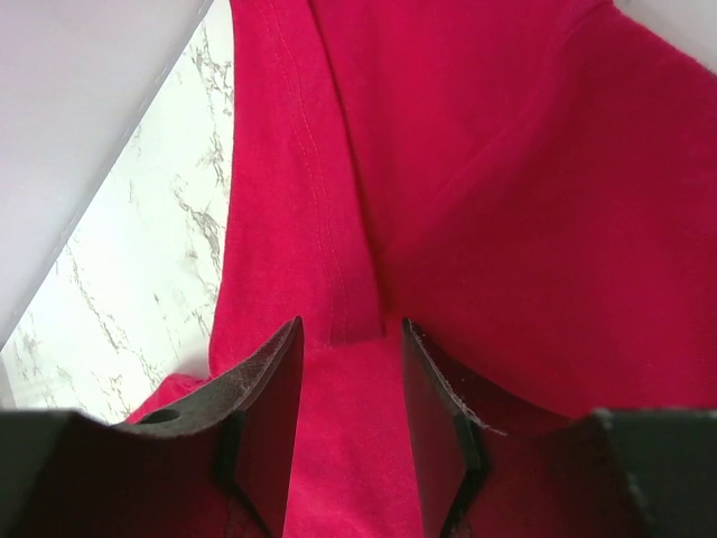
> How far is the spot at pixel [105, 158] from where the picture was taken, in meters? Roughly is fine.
The camera is 0.27 m from the spot at pixel [105, 158].
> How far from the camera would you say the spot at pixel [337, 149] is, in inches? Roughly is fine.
Somewhere near 6 in.
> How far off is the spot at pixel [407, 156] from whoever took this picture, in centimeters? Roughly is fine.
Looks like 14 cm.
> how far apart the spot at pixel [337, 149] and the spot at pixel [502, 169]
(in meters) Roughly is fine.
That's roughly 0.06 m.
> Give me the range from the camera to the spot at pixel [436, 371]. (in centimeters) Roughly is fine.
Maybe 10 cm.
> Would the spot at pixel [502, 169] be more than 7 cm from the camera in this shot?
Yes
